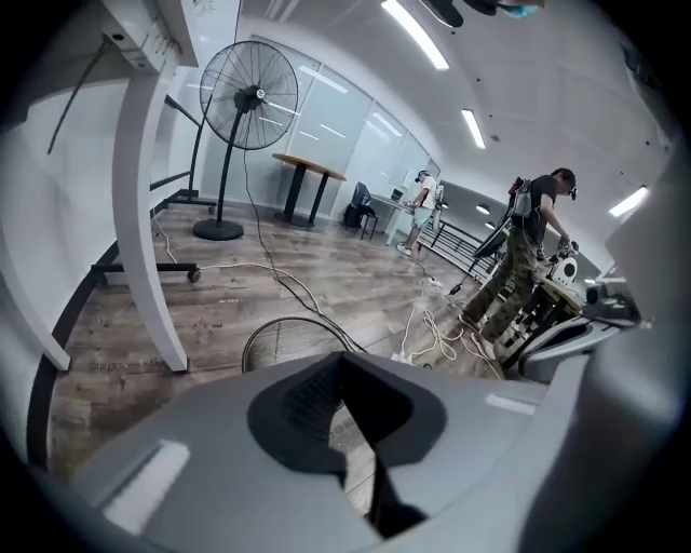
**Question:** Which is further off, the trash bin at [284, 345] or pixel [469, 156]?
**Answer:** pixel [469, 156]

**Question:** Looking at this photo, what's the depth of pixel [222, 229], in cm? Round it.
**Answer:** roughly 111 centimeters

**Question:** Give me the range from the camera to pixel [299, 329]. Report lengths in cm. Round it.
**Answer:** roughly 41 centimeters

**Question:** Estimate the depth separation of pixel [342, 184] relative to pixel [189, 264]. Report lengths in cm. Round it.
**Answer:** roughly 221 centimeters

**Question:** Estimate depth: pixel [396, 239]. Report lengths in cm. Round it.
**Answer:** roughly 399 centimeters

